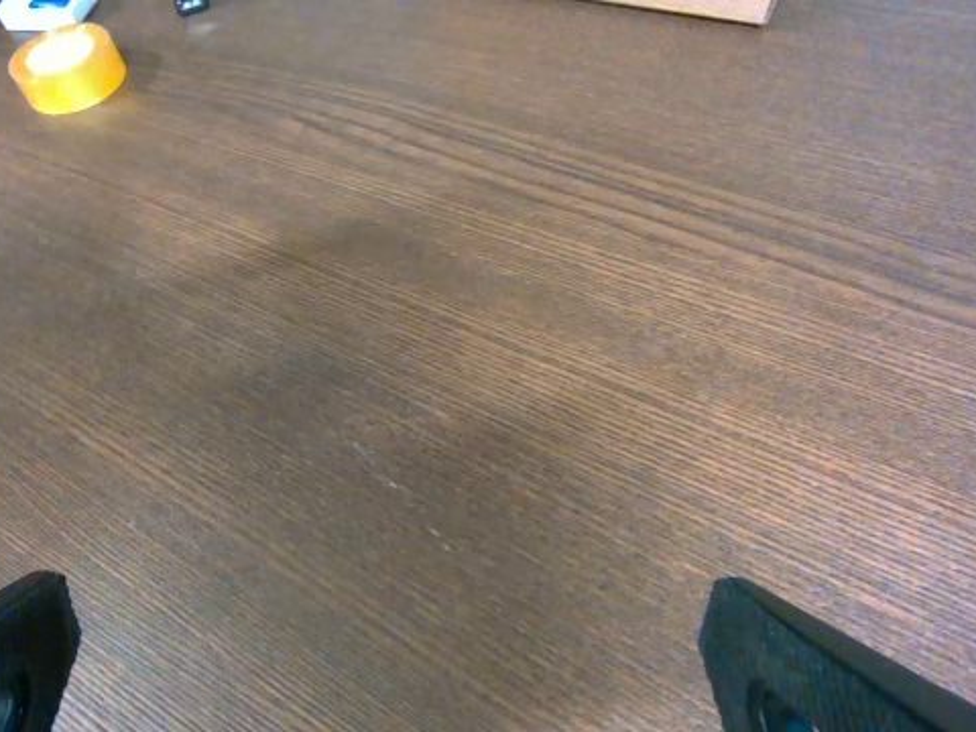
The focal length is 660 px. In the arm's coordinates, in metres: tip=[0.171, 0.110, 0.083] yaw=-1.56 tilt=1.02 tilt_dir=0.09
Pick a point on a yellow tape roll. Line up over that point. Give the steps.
Yellow tape roll: at (64, 68)
Going straight down, the gripper lands at: (439, 694)
Offset right in the picture ≈ -0.182 m
Offset up in the picture ≈ 0.291 m
Picture right, in the arm's axes = (cos(yaw), sin(yaw)) = (cos(-1.56), sin(-1.56)) = (0.011, -1.000)
Picture up, in the arm's axes = (-sin(yaw), cos(yaw)) = (1.000, 0.011)
Move = offset right × picture right + offset up × picture up = -0.182 × (0.011, -1.000) + 0.291 × (1.000, 0.011) = (0.289, 0.185) m
Target = tip + move = (0.171, 0.110) + (0.289, 0.185) = (0.460, 0.295) m
Length of the move = √(0.289² + 0.185²) = 0.343 m
Already lined up (within 0.02 m)? 0.343 ≥ 0.02, so no
